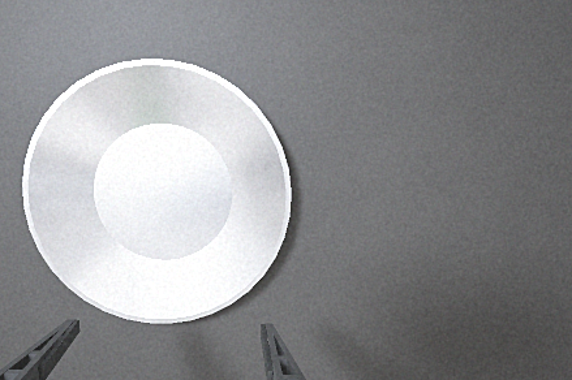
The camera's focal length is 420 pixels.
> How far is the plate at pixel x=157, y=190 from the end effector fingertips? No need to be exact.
~12cm
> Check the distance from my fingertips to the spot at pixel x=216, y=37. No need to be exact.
~17cm
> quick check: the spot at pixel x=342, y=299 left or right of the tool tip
right
